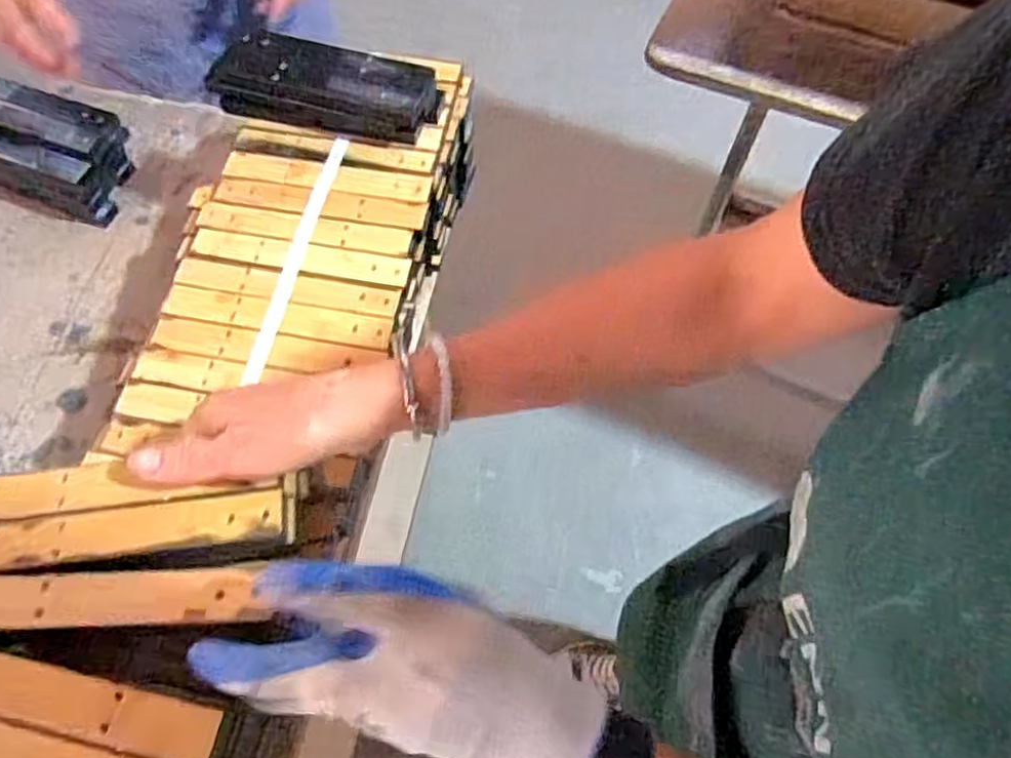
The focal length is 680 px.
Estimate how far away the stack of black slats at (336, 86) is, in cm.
58.9
